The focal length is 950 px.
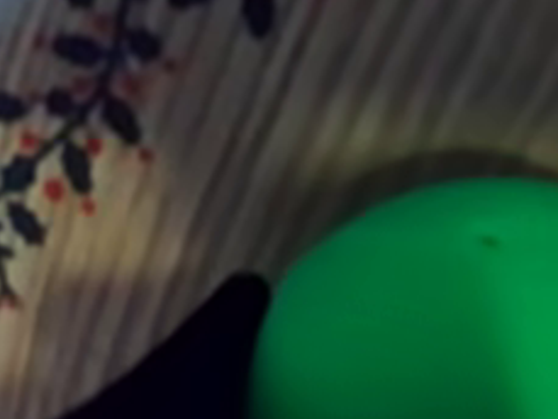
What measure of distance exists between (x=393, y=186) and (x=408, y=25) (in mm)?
26

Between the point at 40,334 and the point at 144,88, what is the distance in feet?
0.160

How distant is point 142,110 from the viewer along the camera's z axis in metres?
0.150

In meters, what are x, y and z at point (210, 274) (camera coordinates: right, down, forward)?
(-0.012, 0.011, 0.158)

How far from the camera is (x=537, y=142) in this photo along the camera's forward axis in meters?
0.145

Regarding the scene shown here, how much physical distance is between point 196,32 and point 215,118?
0.014 m

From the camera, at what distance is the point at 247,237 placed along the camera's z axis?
0.155 metres

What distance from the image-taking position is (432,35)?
0.141 meters

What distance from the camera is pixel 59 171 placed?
155 mm

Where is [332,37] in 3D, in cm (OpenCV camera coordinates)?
(0.8, -2.6, 14.3)

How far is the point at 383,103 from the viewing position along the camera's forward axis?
0.146m

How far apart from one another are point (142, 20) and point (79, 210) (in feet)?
0.111

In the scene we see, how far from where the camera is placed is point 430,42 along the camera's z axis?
0.141 m

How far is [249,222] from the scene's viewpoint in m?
0.155

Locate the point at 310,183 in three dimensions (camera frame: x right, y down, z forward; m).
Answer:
(0.005, -0.004, 0.152)

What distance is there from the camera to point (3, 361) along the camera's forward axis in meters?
0.166
